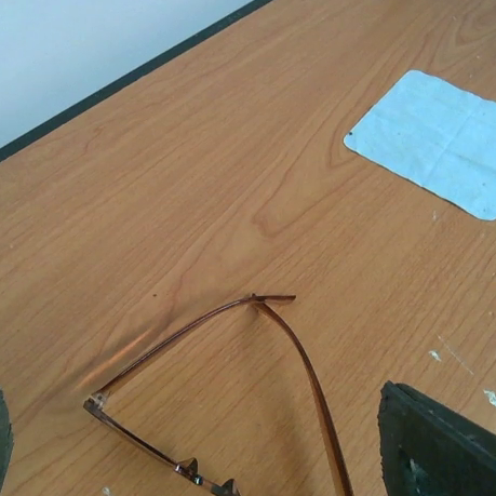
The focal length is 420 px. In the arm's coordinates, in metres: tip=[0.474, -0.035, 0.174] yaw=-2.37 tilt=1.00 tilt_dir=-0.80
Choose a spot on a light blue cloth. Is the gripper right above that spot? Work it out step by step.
Light blue cloth: pixel (460, 145)
Spot straight below the gripper: (195, 473)
Offset right in the picture ≈ 0.233 m
Offset up in the picture ≈ 0.256 m
Picture right, in the arm's axes = (cos(yaw), sin(yaw)) = (cos(-2.37), sin(-2.37)) = (-0.717, -0.697)
Picture up, in the arm's axes = (-sin(yaw), cos(yaw)) = (0.697, -0.717)
Move = offset right × picture right + offset up × picture up = 0.233 × (-0.717, -0.697) + 0.256 × (0.697, -0.717) = (0.011, -0.346) m
New position = tip + move = (0.474, -0.035) + (0.011, -0.346) = (0.485, -0.381) m
Distance to move = √(0.011² + (-0.346)²) = 0.346 m
Lined up (within 0.02 m)? 0.346 ≥ 0.02, so no
